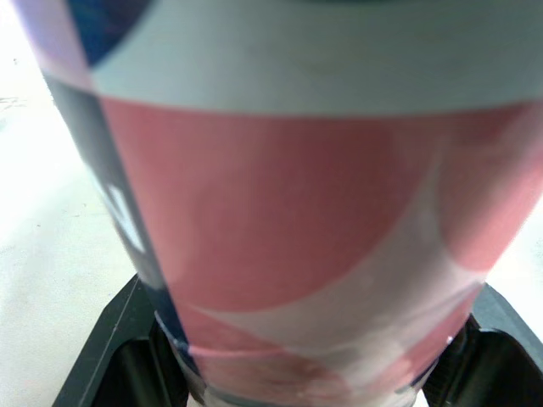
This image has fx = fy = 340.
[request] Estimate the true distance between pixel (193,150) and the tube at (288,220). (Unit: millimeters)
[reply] 15 millimeters
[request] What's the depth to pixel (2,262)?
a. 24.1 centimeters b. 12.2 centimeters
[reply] b.
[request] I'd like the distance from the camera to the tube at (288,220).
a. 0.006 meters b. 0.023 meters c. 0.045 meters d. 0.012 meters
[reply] c.
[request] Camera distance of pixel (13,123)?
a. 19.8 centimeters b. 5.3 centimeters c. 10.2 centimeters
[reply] a.
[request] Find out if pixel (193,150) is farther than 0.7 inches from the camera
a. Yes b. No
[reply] a.
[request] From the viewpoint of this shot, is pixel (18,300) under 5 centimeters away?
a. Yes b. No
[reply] b.
